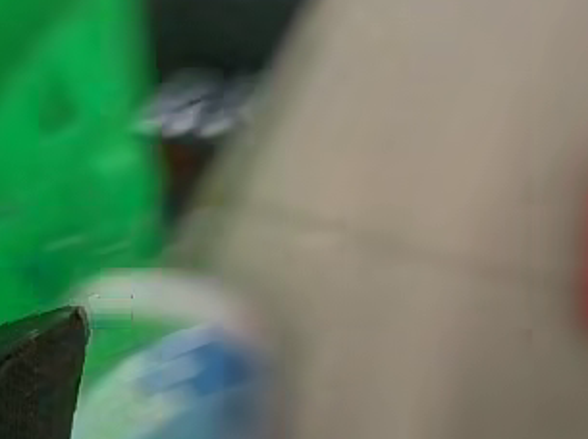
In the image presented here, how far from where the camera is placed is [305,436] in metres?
0.206

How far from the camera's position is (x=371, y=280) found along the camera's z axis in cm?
24.1

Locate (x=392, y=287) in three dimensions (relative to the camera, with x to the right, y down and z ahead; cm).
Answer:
(3.1, 2.2, 23.9)

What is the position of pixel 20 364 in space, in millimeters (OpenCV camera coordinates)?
(-28, 15, 77)

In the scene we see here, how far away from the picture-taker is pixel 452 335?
0.733 ft

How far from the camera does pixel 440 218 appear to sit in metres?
0.255

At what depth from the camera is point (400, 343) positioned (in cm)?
22.5

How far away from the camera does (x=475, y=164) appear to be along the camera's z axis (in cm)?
26.9

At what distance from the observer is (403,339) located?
225 mm

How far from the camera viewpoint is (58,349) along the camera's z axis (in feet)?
0.295

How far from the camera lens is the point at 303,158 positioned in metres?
0.289
